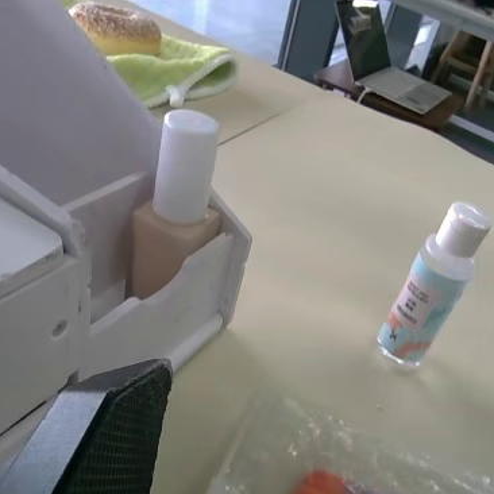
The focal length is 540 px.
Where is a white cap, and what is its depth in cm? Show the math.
Pixel: (176, 200)
Opposite edges: (178, 221), (193, 111)
Apparent size = sqrt((193 - 178)^2 + (221 - 111)^2) = 111 px
Physical size: about 4.8 cm
Depth = focal length * physical size / apparent size = 540 * 4.8 / 111 = 23.4 cm
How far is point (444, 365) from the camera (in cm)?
33.7
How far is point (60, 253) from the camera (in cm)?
14.9
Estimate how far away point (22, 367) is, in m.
0.157
